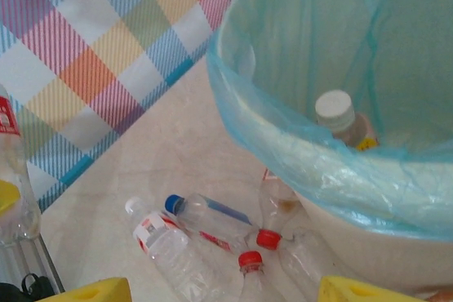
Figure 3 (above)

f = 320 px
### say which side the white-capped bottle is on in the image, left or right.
right

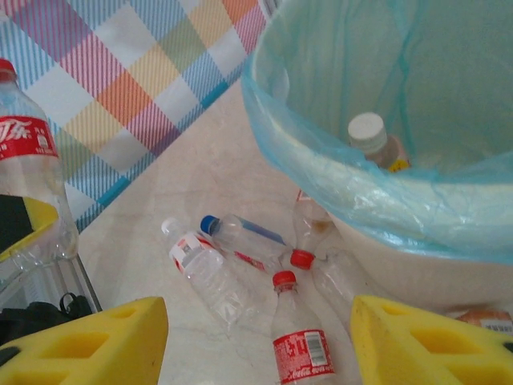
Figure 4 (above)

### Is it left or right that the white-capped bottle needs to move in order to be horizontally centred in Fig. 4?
left

